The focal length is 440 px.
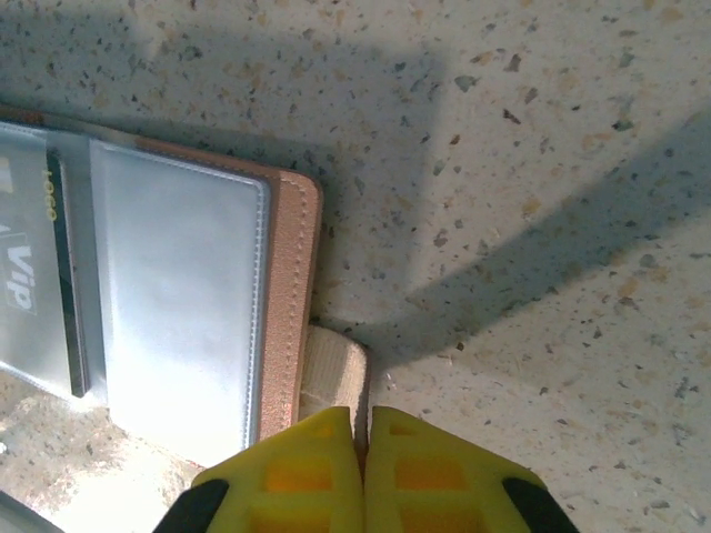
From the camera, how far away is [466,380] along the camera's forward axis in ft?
0.36

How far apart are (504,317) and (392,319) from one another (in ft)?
0.09

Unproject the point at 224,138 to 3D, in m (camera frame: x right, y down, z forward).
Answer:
(-0.035, -0.036, 0.116)

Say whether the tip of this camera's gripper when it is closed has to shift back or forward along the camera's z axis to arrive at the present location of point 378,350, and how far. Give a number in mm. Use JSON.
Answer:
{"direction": "forward", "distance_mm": 25}

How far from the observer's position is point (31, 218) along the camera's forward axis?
134 mm

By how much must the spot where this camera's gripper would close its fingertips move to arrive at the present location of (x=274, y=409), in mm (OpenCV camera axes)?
(-25, 5, 31)

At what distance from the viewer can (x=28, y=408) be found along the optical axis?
0.19 meters

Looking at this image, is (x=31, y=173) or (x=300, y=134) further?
(x=31, y=173)

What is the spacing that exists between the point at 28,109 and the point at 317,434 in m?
0.14

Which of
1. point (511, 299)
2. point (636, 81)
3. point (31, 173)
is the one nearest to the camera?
point (636, 81)

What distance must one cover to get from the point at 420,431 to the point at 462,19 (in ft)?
0.27

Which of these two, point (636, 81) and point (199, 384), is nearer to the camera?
point (636, 81)

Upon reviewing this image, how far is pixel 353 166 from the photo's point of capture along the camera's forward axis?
0.10 meters

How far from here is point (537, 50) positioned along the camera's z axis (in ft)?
0.28

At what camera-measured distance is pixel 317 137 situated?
4.19 inches

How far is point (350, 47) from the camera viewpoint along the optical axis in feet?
0.32

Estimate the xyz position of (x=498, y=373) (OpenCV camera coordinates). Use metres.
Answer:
(0.035, 0.025, 0.107)

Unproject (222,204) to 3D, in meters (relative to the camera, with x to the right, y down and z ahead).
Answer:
(-0.034, -0.017, 0.109)

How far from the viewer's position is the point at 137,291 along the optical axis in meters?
0.13

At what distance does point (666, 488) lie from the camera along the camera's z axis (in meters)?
0.10

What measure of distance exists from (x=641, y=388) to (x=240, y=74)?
12.0 centimetres

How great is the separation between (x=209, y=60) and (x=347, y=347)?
0.272 ft

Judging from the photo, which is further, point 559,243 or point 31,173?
point 31,173

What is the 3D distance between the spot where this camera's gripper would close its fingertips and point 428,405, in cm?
3.0

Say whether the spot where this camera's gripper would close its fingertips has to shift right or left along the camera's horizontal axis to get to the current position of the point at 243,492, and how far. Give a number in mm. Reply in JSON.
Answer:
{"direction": "left", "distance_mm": 17}

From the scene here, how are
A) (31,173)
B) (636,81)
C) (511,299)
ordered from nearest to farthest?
(636,81), (511,299), (31,173)

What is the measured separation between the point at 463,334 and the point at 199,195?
0.07 m
